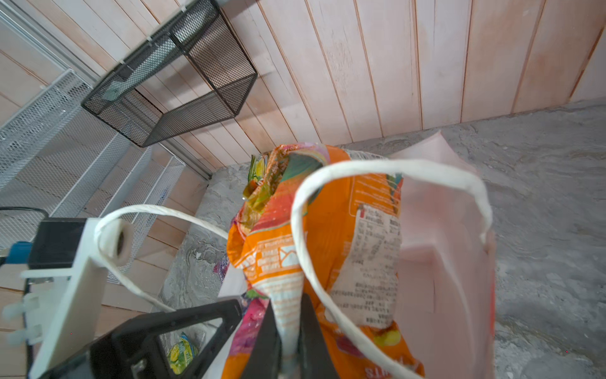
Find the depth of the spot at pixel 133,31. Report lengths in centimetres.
43.9 cm
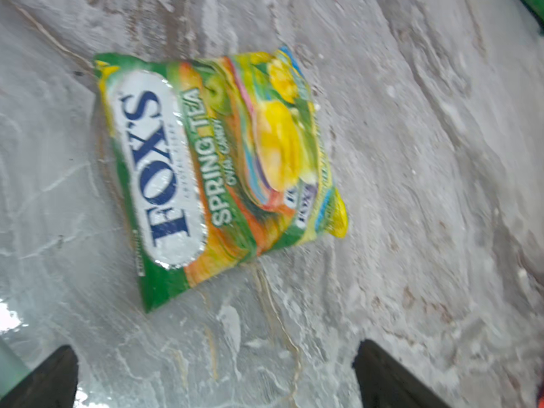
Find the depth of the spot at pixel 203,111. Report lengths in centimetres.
15.0 cm
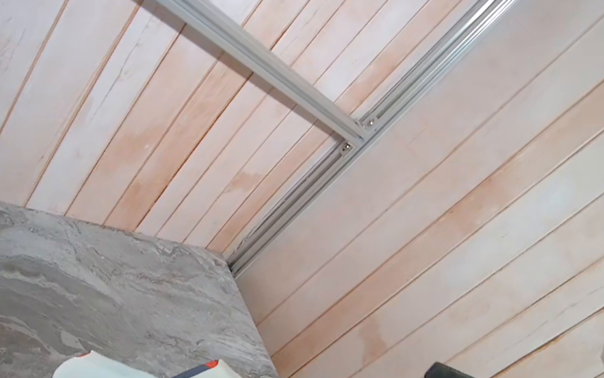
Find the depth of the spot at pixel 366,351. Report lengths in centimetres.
85.0 cm
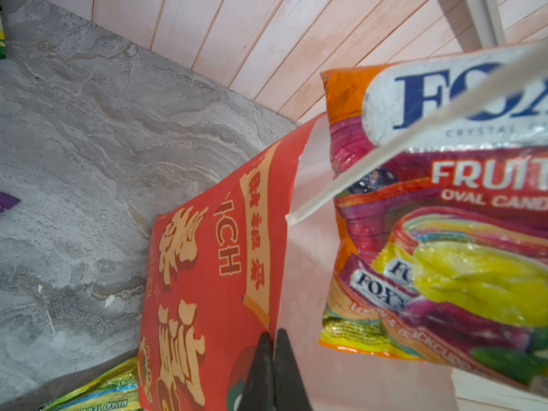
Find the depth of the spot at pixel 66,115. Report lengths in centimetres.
29.0 cm
